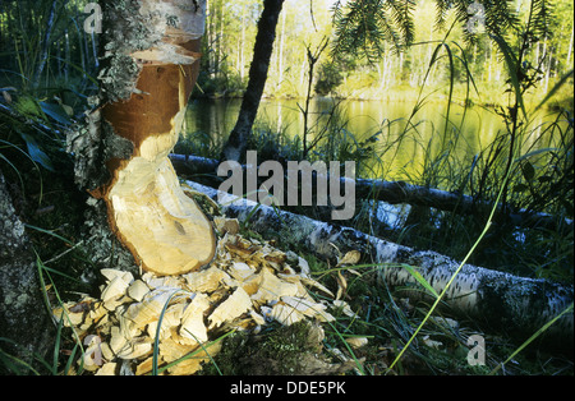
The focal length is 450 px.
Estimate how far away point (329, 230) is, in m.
1.557
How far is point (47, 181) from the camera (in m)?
1.320
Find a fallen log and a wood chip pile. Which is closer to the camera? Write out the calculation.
Fallen log: at (410, 196), depth ~ 194.9 cm
Wood chip pile: at (191, 309), depth ~ 104.9 cm
Depths: 104.9 < 194.9
Closer: wood chip pile
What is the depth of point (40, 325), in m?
0.949
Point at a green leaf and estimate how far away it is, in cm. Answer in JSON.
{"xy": [37, 152], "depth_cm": 130.1}
